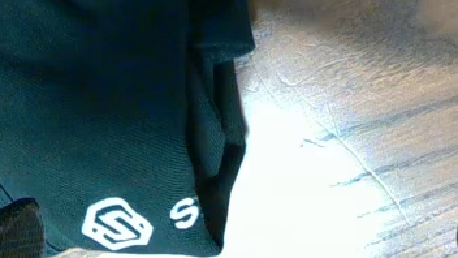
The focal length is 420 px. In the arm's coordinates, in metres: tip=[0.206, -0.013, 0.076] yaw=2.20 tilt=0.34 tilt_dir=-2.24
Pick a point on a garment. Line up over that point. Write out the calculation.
Garment: at (35, 82)
Going straight down, the gripper lands at: (267, 135)
Gap right in the image ≈ -0.068 m
Gap up in the image ≈ 0.029 m
Image right, in the arm's axes = (cos(yaw), sin(yaw)) = (cos(2.20), sin(2.20)) = (-0.589, 0.808)
Image up, in the arm's axes = (-sin(yaw), cos(yaw)) = (-0.808, -0.589)
Move = gap right * image right + gap up * image up = -0.068 * (-0.589, 0.808) + 0.029 * (-0.808, -0.589) = (0.017, -0.072) m
New position = tip + move = (0.206, -0.013) + (0.017, -0.072) = (0.223, -0.085) m
Distance to move = sqrt(0.017^2 + (-0.072)^2) = 0.074 m
Lined up already (within 0.02 m)? 0.074 >= 0.02, so no
